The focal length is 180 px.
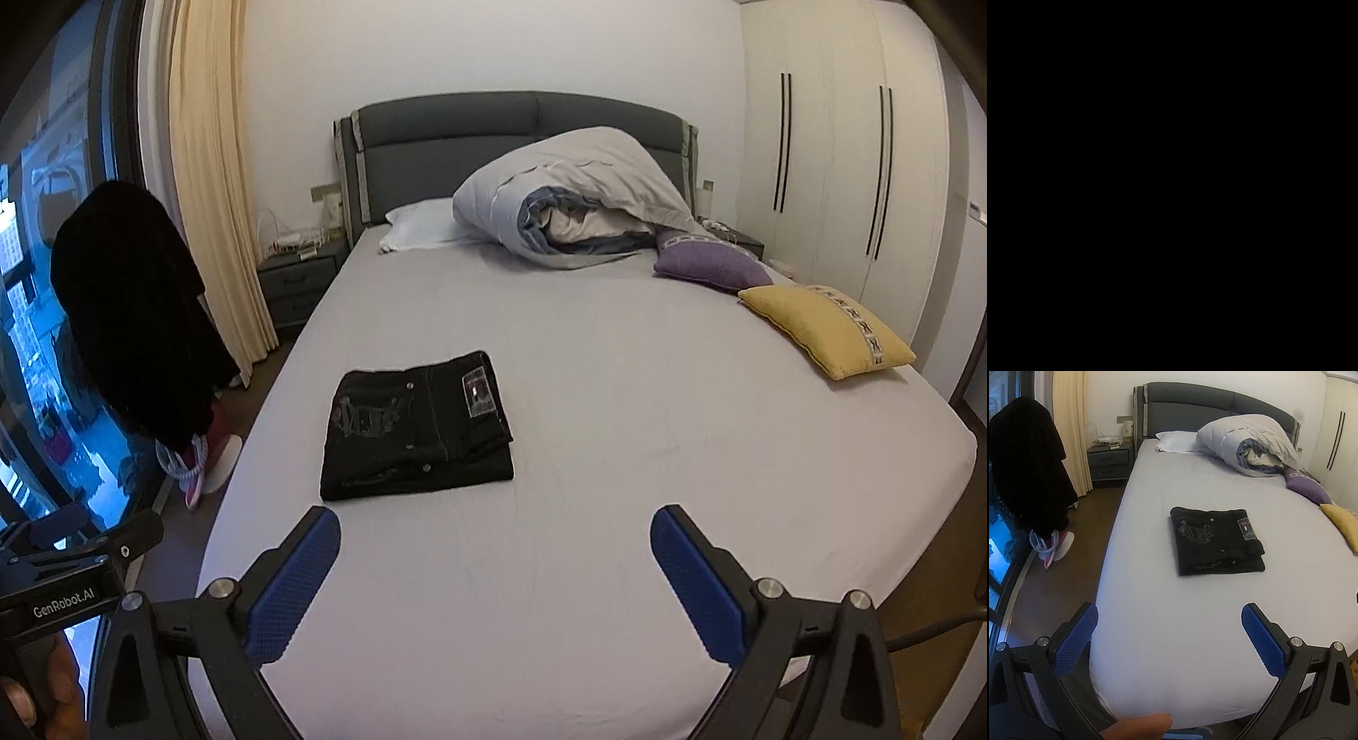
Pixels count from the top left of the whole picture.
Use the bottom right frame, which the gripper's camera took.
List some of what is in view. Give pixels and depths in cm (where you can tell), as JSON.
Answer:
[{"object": "nightstand", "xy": [1108, 462], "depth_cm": 159.7}, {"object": "dark coat", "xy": [1027, 465]}]

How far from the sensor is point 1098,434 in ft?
5.161

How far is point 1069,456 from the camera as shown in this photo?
4.099 ft

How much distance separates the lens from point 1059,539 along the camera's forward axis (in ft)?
3.851

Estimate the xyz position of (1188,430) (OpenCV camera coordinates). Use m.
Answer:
(0.170, -1.342, 1.535)

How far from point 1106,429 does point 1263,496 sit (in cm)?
187.4

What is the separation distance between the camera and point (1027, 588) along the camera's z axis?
3.073 ft

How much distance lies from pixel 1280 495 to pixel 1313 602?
66.5 cm

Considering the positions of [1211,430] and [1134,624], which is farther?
[1211,430]

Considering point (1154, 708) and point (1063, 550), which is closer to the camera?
point (1154, 708)

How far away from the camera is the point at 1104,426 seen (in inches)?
59.93

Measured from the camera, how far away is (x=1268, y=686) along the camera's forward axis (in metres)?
0.202

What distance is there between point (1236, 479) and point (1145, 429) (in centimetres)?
129.1

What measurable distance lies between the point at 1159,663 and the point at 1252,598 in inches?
8.98

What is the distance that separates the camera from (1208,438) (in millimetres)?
998

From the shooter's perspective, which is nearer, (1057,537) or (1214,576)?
(1214,576)

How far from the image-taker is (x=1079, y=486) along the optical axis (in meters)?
1.541

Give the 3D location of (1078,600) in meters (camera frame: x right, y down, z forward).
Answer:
(-0.587, 0.278, 0.955)
